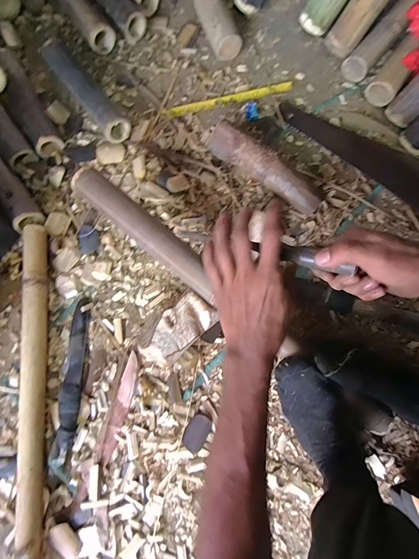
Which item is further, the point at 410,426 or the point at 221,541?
the point at 410,426

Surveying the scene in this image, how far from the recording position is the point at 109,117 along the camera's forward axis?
22.61 inches

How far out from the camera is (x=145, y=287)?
1.874ft

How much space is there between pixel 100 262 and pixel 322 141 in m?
0.524

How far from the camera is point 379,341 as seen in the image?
0.539m

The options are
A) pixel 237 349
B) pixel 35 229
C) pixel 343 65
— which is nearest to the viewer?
pixel 237 349

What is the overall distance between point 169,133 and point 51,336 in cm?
48.5

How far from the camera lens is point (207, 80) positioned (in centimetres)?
64.6

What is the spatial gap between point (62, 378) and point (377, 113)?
829mm

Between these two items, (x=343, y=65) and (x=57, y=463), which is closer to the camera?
(x=57, y=463)

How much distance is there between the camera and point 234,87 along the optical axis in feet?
2.124

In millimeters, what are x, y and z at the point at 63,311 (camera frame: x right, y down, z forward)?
(-289, 63, 572)

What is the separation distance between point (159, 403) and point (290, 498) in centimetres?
27.6

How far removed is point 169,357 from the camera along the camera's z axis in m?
0.498

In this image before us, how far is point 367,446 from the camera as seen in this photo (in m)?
0.492

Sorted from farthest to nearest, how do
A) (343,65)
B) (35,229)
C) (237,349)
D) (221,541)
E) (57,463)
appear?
(343,65) → (35,229) → (57,463) → (237,349) → (221,541)

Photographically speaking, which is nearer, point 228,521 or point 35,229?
point 228,521

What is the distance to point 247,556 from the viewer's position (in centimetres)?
24.0

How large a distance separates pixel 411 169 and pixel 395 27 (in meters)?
0.292

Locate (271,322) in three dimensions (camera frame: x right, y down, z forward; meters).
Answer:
(0.070, 0.048, 0.323)

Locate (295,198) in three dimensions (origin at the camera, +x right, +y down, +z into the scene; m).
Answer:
(0.162, -0.154, 0.548)

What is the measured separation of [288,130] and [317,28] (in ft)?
0.779

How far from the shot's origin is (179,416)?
1.702ft
